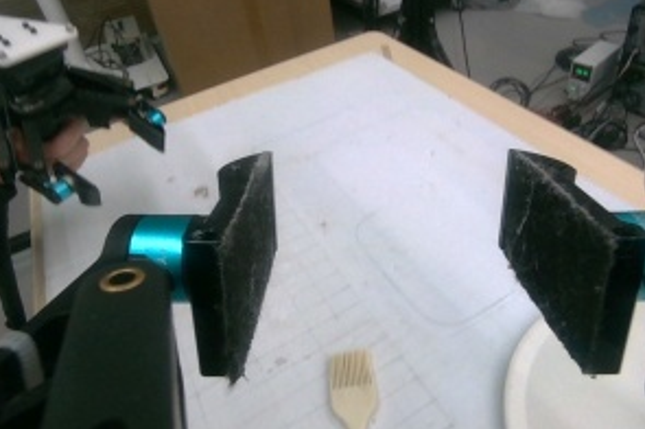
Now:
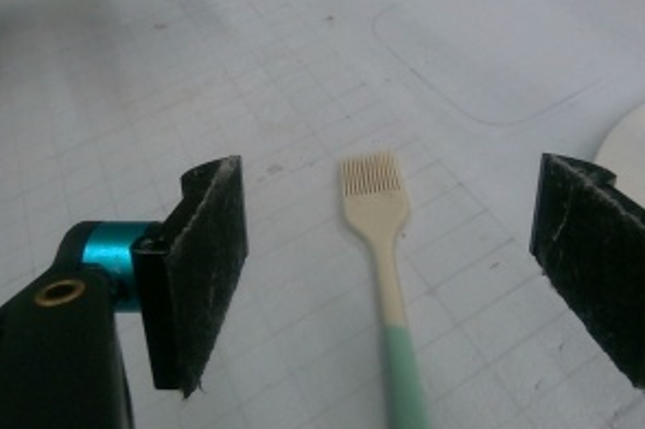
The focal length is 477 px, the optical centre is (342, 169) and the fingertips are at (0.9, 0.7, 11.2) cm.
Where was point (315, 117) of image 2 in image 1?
[311, 315]
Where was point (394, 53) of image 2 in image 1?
[371, 258]
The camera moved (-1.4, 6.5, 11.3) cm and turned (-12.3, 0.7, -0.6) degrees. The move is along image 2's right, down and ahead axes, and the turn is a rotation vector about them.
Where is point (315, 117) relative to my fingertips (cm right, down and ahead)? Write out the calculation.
Same point in image 1: (311, 315)
Lens distortion: small
With the camera's turn undone = (311, 315) rotated by (12.3, -0.7, 0.6) degrees = (306, 208)
Parallax in y = 208 − 117 = 91 px
Pixels from centre = 208 − 169 = 39 px
Depth = (focal length × move down − pixels from centre × move ahead) ÷ parallax = (477 × 6.5 − 39 × 11.3) ÷ 91 = (3100.5 − 440.7) ÷ 91 = 2659.8 ÷ 91 = 29.2 cm
Right of the camera = (x − centre x) × depth ÷ focal length = (315 − 342) × 29.2 ÷ 477 = -1.7 cm
Down from the camera = (y − centre y) × depth ÷ focal length = (117 − 169) × 29.2 ÷ 477 = -3.2 cm
From the fingertips = (right, down, depth) − fingertips = (-1.7, -3.2, 29.2) − (0.9, 0.7, 11.2) = (-2.6, -3.9, 18.0) cm
Would the fingertips close on that exact spot? no
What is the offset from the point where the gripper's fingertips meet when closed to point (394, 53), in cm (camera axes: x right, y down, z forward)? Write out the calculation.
Same point in image 1: (371, 258)
Lens distortion: small
With the camera's turn undone = (371, 258) rotated by (12.3, -0.7, 0.6) degrees = (364, 155)
Parallax in y = 155 − 53 = 102 px
Pixels from centre = 155 − 169 = -14 px
Depth = (focal length × move down − pixels from centre × move ahead) ÷ parallax = (477 × 6.5 − (-14) × 11.3) ÷ 102 = (3100.5 − (-158.2)) ÷ 102 = 3258.7 ÷ 102 = 31.9 cm
Right of the camera = (x − centre x) × depth ÷ focal length = (394 − 342) × 31.9 ÷ 477 = 3.5 cm
Down from the camera = (y − centre y) × depth ÷ focal length = (53 − 169) × 31.9 ÷ 477 = -7.8 cm
From the fingertips = (right, down, depth) − fingertips = (3.5, -7.8, 31.9) − (0.9, 0.7, 11.2) = (2.6, -8.5, 20.7) cm
Would the fingertips close on that exact spot? no
